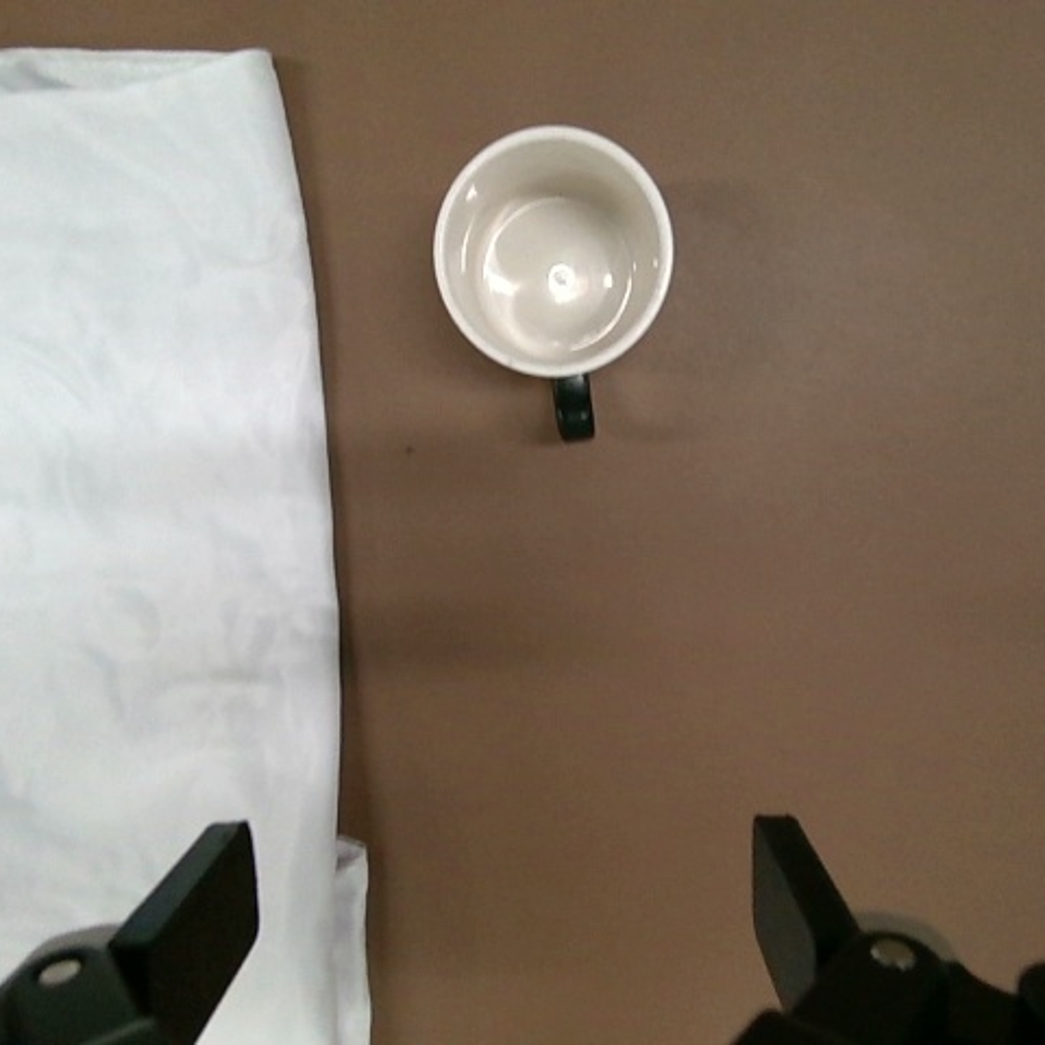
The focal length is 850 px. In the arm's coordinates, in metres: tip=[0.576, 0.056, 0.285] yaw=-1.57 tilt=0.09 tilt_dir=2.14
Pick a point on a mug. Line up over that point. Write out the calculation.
Mug: at (551, 229)
Going straight down, the gripper lands at: (574, 553)
Offset right in the picture ~ -0.009 m
Offset up in the picture ~ 0.161 m
Picture right, in the arm's axes = (cos(yaw), sin(yaw)) = (cos(-1.57), sin(-1.57)) = (0.001, -1.000)
Picture up, in the arm's axes = (-sin(yaw), cos(yaw)) = (1.000, 0.001)
Move = offset right * picture right + offset up * picture up = -0.009 * (0.001, -1.000) + 0.161 * (1.000, 0.001) = (0.161, 0.009) m
Goal = tip + move = (0.576, 0.056) + (0.161, 0.009) = (0.737, 0.065) m
Distance to move = sqrt(0.161**2 + 0.009**2) = 0.161 m
Already lined up (within 0.02 m)? 0.161 >= 0.02, so no
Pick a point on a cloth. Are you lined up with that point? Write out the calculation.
Cloth: at (99, 597)
Going straight down, the gripper lands at: (574, 553)
Offset right in the picture ~ -0.256 m
Offset up in the picture ~ -0.022 m
Picture right, in the arm's axes = (cos(yaw), sin(yaw)) = (cos(-1.57), sin(-1.57)) = (0.001, -1.000)
Picture up, in the arm's axes = (-sin(yaw), cos(yaw)) = (1.000, 0.001)
Move = offset right * picture right + offset up * picture up = -0.256 * (0.001, -1.000) + (-0.022) * (1.000, 0.001) = (-0.022, 0.256) m
Goal = tip + move = (0.576, 0.056) + (-0.022, 0.256) = (0.554, 0.312) m
Distance to move = sqrt((-0.022)**2 + 0.256**2) = 0.257 m
Lined up (within 0.02 m)? 0.257 >= 0.02, so no
